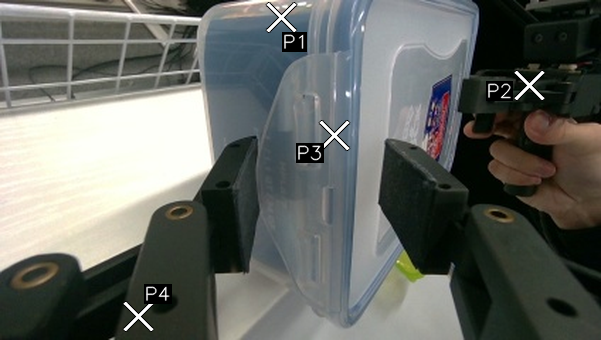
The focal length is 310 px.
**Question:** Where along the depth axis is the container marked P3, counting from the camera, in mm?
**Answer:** The depth is 108mm.

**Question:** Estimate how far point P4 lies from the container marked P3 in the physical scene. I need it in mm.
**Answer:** 79mm

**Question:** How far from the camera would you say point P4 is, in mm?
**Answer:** It's roughly 49mm from the lens.

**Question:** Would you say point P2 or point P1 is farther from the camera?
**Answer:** Point P2 is more distant.

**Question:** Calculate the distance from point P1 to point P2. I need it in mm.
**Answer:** About 202mm, straight-line.

